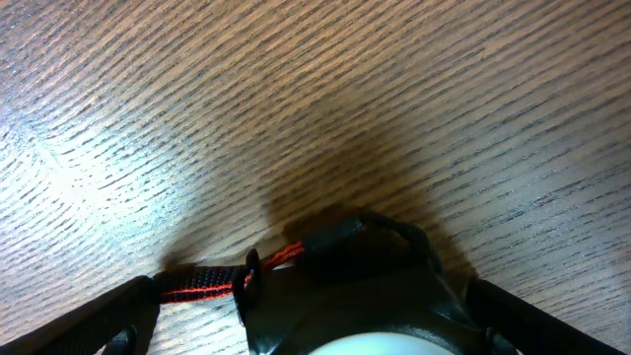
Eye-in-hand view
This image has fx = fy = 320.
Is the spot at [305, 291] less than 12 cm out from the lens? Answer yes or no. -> Yes
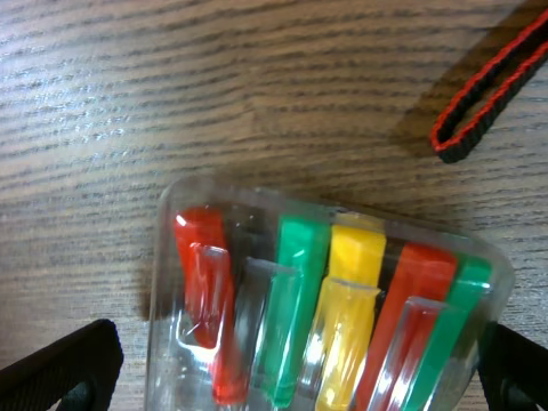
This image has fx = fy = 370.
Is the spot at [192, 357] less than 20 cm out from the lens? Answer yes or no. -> Yes
